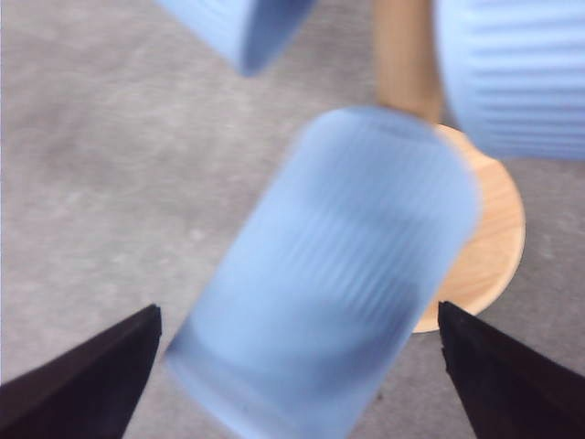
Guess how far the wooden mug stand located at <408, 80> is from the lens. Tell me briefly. Estimated at 158 millimeters.
